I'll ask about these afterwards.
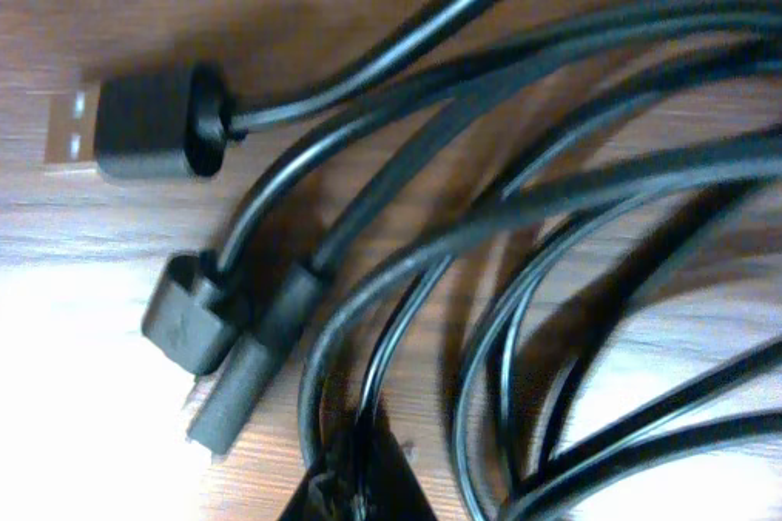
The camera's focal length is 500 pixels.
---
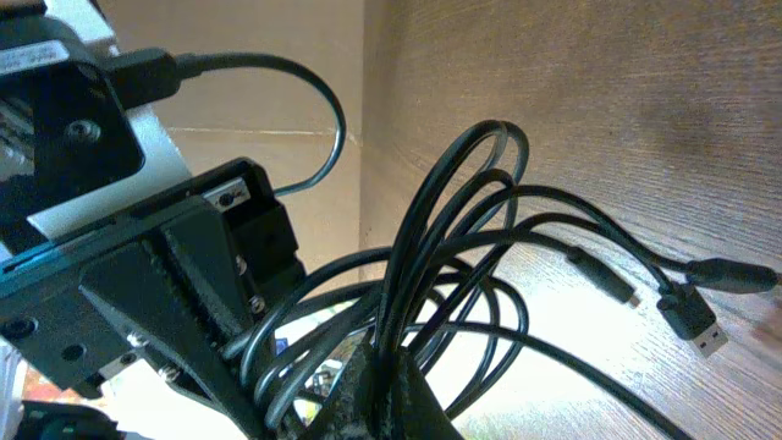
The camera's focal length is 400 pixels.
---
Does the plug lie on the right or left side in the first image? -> left
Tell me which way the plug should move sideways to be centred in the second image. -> left
